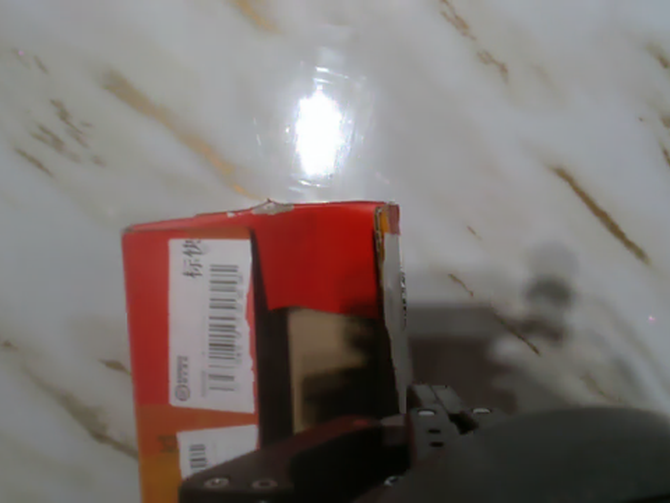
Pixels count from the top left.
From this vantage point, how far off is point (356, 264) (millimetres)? 268 mm
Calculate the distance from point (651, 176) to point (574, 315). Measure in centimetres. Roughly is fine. 10 cm
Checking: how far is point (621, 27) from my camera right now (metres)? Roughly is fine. 0.41 m
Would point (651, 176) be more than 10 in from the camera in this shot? yes
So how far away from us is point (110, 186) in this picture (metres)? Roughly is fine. 0.42 m
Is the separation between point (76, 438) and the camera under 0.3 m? no
